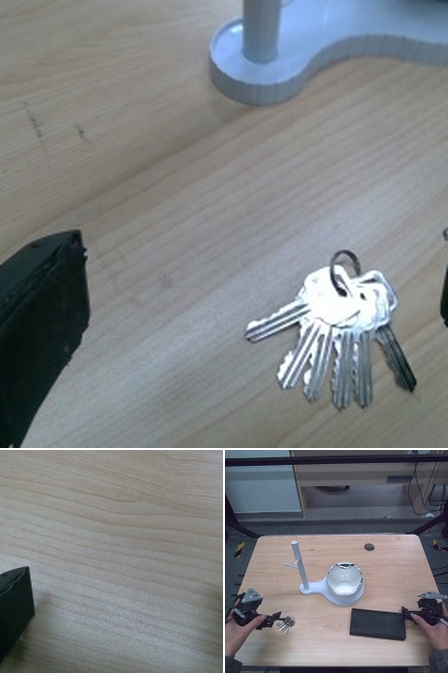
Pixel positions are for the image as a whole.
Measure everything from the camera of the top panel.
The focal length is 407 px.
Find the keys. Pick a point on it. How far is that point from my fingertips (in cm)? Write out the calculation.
Where the fingertips would meet: pixel (255, 250), depth ~ 11.4 cm
Keys: pixel (333, 327), depth ~ 17.7 cm
Forward = object depth - fingertip depth = 17.7 - 11.4 = 6.3 cm
Right of the fingertips ~ 4.0 cm
Down from the fingertips ~ 3.8 cm
Straight-line distance = sqrt(forward**2 + right**2 + down**2) = sqrt(6.3**2 + 4.0**2 + 3.8**2) = 8.4 cm
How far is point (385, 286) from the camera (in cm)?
18.5
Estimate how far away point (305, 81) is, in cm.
23.3
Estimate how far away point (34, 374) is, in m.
0.071
